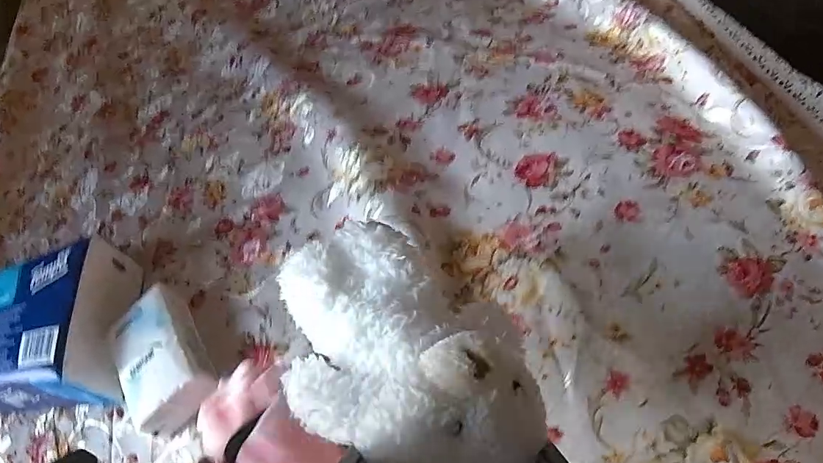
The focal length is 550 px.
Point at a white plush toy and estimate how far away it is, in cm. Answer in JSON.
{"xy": [432, 394], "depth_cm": 11.9}
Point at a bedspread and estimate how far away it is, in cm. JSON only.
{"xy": [264, 42], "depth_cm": 43.7}
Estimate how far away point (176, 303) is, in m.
0.281
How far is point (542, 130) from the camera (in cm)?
28.3
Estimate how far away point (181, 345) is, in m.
0.255
